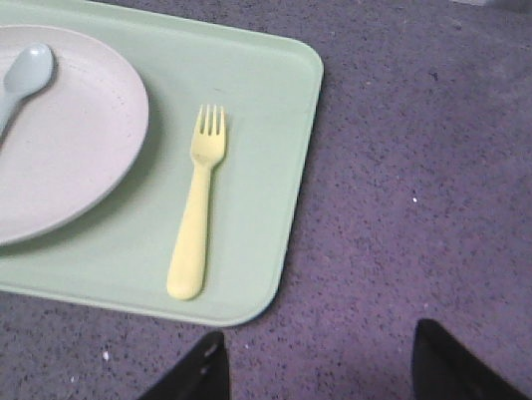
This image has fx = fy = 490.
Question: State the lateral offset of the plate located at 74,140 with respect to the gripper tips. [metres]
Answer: left 0.185 metres

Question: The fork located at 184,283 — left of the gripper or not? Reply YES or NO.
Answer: YES

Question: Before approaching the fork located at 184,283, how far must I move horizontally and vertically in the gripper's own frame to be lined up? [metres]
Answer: left 0.088 metres / down 0.072 metres

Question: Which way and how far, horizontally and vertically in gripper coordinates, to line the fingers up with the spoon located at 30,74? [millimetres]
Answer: left 227 millimetres / up 48 millimetres

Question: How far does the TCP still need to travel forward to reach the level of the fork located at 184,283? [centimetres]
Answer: 18.2 centimetres

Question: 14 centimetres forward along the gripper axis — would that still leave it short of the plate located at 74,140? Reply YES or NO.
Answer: YES

